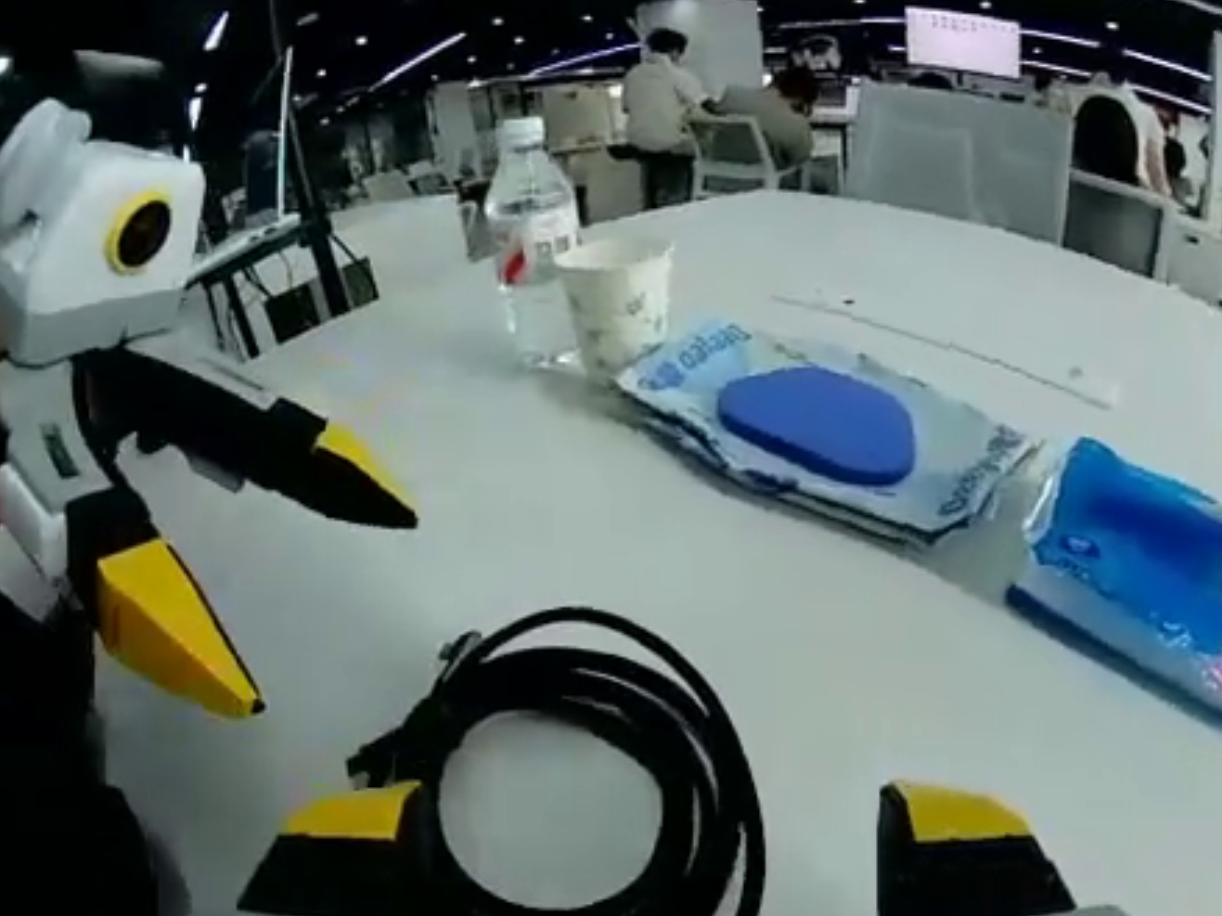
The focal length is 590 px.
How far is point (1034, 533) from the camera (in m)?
0.198
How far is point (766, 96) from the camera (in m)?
2.155
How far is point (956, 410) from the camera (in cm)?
28.7
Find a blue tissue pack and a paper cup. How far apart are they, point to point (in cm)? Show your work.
Blue tissue pack: at (811, 424), depth ≈ 29.0 cm
Paper cup: at (613, 277), depth ≈ 31.4 cm
Gap in the image plane ≈ 13.7 cm
Depth gap = 31.4 − 29.0 = 2.4 cm
Straight-line distance = √(gap in the image plane² + depth gap²) = √(13.7² + 2.4²) = 13.9 cm
